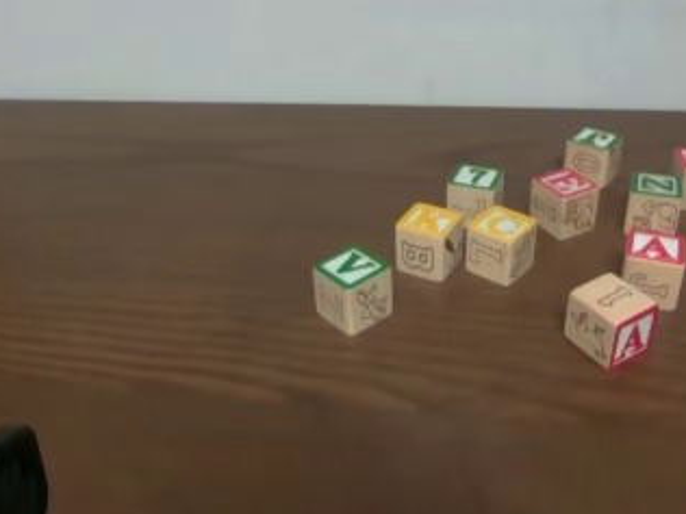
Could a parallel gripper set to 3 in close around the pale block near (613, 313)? yes
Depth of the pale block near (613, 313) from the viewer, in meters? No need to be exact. Around 0.32 m.
